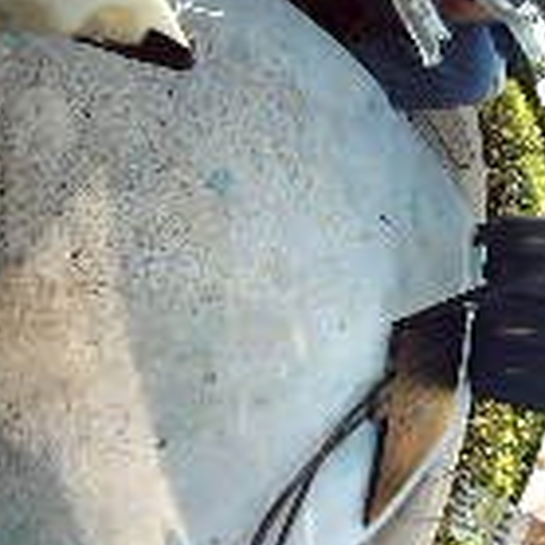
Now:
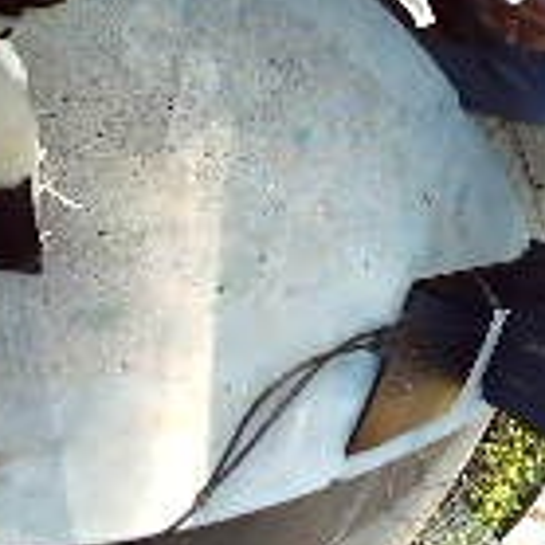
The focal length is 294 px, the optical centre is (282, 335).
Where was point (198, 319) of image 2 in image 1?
[145, 491]
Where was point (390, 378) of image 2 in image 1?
[392, 429]
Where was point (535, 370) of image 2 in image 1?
[520, 355]
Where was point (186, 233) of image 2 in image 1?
[88, 388]
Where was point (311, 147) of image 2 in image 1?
[236, 195]
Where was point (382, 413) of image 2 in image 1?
[391, 467]
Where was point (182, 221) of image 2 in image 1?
[77, 372]
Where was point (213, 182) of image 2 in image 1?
[100, 293]
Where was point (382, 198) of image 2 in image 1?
[339, 236]
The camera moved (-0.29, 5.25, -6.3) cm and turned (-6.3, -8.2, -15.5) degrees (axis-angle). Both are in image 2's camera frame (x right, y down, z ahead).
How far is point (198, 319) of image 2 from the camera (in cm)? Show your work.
Match in image 1: (145, 491)
Lens distortion: too large to triangulate
Estimated depth ≈ 19.8 cm
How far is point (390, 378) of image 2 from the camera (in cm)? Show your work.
Match in image 1: (392, 429)
Lens distortion: too large to triangulate
Estimated depth ≈ 34.6 cm
